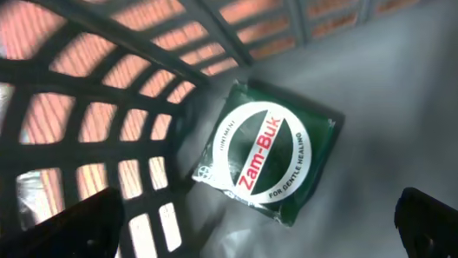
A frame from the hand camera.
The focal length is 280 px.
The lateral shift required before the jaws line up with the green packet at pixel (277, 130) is 0.4 inches to the right.
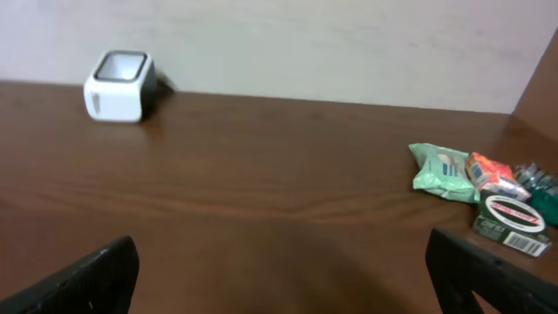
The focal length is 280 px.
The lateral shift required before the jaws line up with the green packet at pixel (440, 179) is 8.1 inches to the right.
